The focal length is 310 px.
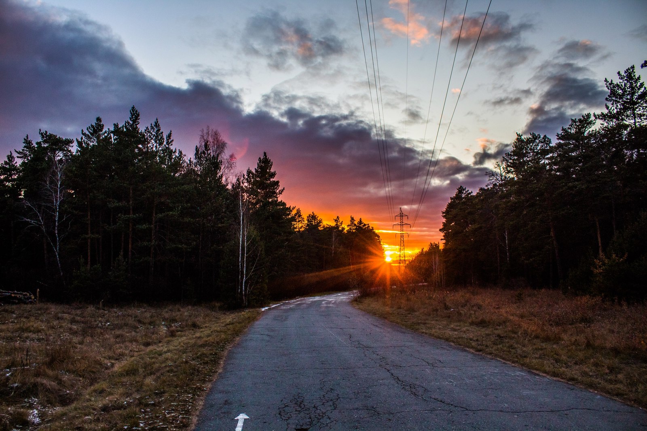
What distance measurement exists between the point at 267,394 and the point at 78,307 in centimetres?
2124

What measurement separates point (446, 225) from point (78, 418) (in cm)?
5628

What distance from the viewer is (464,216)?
48.4 metres

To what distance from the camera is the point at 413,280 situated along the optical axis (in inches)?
1110

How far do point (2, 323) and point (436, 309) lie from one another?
2028 cm

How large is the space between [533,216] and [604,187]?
25.8 ft

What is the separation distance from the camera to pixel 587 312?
1318 centimetres

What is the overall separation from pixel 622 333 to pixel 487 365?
16.8ft

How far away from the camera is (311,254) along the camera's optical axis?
6825 cm

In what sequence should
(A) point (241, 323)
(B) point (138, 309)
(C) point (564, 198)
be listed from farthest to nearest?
(C) point (564, 198)
(B) point (138, 309)
(A) point (241, 323)

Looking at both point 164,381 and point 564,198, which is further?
point 564,198

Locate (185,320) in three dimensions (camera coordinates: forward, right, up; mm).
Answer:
(17188, -7582, -5784)

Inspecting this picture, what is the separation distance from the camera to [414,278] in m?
28.5

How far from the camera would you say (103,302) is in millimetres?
25469

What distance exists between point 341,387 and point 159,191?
28.1m

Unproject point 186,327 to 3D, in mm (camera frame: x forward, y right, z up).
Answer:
(15211, -6651, -5453)

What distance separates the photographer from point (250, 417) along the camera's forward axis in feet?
16.1

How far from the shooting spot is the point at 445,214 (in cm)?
5709

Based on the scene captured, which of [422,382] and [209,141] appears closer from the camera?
[422,382]

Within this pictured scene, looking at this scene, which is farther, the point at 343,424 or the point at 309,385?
the point at 309,385

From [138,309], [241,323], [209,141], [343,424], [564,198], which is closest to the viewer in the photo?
[343,424]

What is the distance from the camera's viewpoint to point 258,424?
15.2 ft

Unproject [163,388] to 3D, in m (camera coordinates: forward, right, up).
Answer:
(6.28, -3.22, -3.48)
